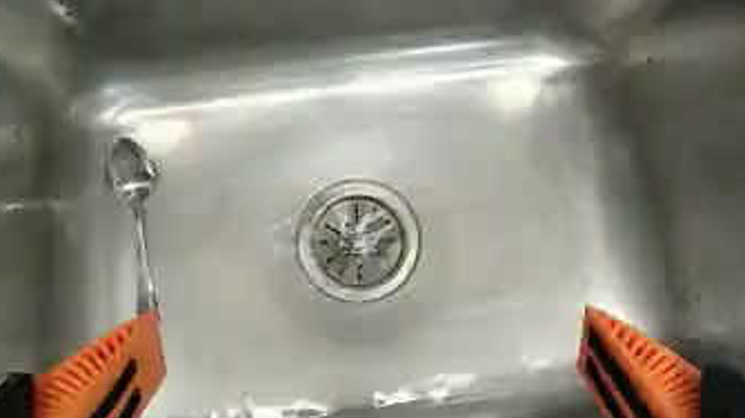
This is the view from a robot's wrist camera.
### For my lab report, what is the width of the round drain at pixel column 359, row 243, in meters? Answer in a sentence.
A gripper closing on the round drain at pixel column 359, row 243 needs an opening of about 0.112 metres.

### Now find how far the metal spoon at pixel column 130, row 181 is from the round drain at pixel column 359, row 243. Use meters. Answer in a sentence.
A string stretched from the round drain at pixel column 359, row 243 to the metal spoon at pixel column 130, row 181 would measure 0.216 metres.

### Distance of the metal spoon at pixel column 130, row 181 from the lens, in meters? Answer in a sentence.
The estimated depth of the metal spoon at pixel column 130, row 181 from the camera is 0.484 metres.

